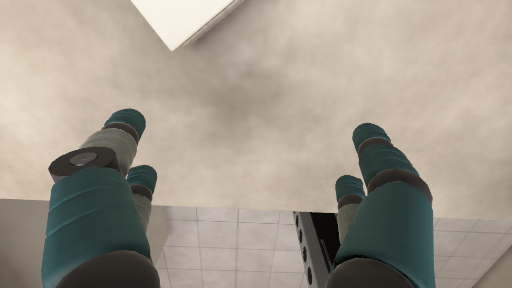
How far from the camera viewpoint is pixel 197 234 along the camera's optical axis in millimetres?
1624

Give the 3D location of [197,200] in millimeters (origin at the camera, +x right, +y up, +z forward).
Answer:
(-76, -74, 273)

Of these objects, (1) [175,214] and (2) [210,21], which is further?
(1) [175,214]

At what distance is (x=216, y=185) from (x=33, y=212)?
64.0cm

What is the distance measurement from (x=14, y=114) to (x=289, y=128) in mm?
288

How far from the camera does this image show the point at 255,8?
17.6 centimetres

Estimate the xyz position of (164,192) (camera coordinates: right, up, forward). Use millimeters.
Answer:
(-116, -62, 266)

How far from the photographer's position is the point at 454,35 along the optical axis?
0.610 feet

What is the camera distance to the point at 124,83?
0.668 ft

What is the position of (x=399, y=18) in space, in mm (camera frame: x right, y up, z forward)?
(123, 108, 180)

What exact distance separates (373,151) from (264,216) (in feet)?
5.062

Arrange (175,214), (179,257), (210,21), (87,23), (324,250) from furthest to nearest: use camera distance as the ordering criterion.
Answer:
(179,257), (175,214), (324,250), (87,23), (210,21)

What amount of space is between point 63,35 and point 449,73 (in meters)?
0.357

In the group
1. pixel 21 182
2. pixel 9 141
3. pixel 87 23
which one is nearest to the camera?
pixel 87 23

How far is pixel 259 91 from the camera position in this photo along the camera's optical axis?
208mm

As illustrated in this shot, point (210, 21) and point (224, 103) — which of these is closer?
point (210, 21)

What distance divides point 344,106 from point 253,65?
0.102 meters

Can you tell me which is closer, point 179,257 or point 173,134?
point 173,134

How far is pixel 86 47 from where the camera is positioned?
7.43 inches

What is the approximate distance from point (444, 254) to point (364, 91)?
7.697 ft

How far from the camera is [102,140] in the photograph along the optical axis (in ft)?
0.260

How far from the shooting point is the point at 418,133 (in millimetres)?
230

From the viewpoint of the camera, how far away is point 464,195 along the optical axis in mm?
272
